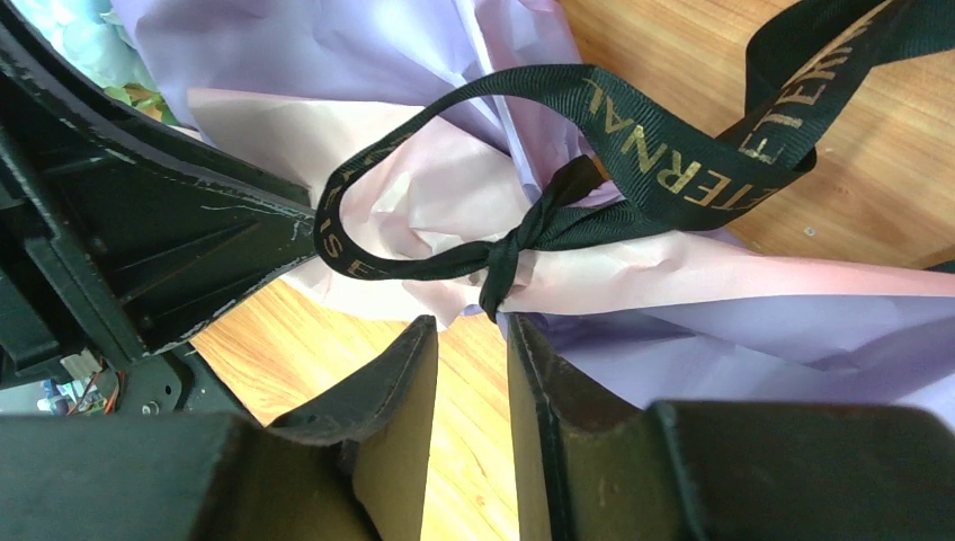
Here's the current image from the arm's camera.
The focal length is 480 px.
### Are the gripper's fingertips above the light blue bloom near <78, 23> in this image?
No.

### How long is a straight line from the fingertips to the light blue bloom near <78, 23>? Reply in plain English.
Distance from the claw tips to the light blue bloom near <78, 23> is estimated at 8.2 in.

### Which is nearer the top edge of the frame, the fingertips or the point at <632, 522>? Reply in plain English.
The fingertips are nearer the top of the frame than the point at <632, 522>.

